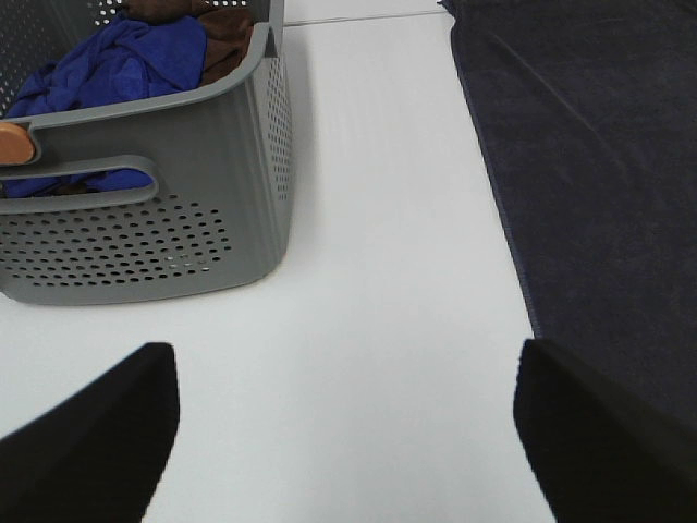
> I need the distance between the fingertips and the grey perforated basket near 207,229. Use cm. Just the number.
27.0
